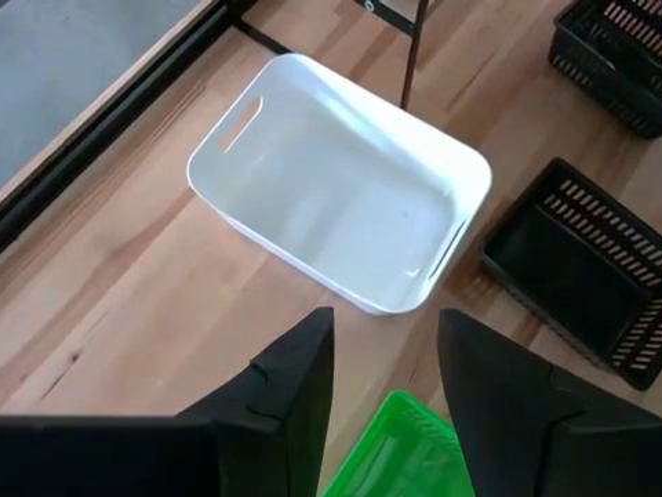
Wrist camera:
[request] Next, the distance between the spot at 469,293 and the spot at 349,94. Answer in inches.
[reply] 7.7 in
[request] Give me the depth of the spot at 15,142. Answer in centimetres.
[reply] 143.4 cm
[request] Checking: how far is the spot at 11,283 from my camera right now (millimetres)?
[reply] 387 mm
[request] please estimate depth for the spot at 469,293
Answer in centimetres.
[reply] 38.1 cm
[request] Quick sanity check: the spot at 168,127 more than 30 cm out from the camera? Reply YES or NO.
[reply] YES
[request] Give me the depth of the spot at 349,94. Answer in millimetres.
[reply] 361 mm
